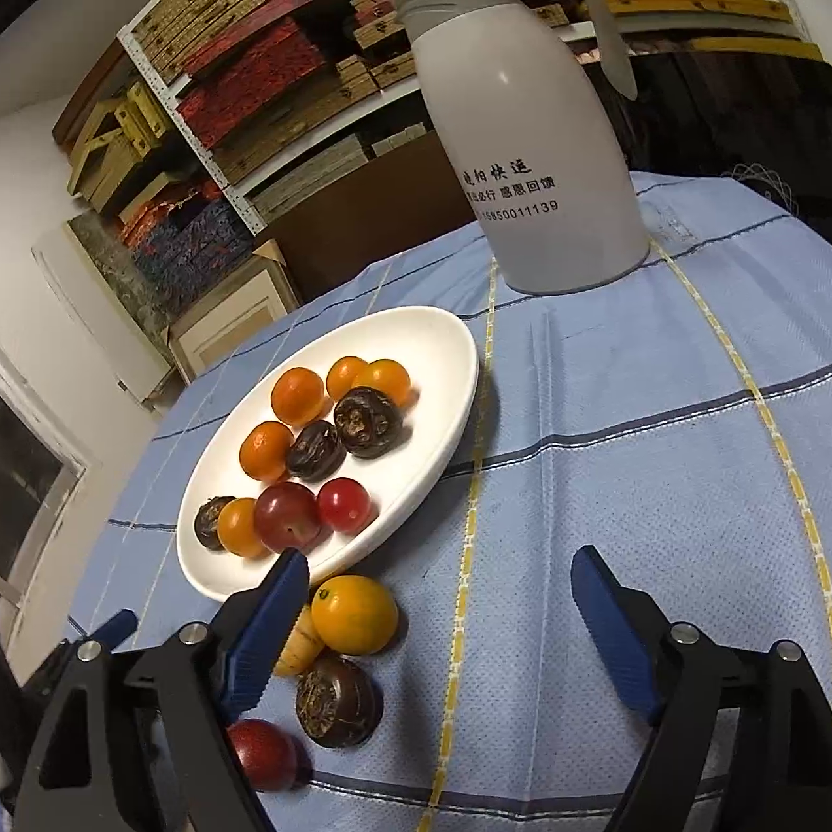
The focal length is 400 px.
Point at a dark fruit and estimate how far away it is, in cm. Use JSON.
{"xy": [367, 420], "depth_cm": 23.1}
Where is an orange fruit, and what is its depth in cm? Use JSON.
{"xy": [353, 609], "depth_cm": 15.3}
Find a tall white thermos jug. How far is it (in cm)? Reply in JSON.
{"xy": [528, 137], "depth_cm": 20.6}
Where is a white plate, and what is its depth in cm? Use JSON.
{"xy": [430, 341], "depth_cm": 28.6}
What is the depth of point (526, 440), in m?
0.212
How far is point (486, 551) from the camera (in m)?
0.179
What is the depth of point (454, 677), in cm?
14.5
